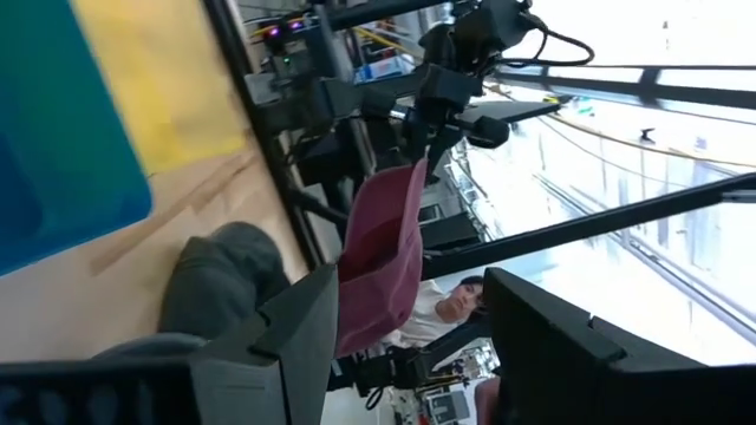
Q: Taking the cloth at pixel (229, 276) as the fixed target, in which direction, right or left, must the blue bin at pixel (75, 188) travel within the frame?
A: right
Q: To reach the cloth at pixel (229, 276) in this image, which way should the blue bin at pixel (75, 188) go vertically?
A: down
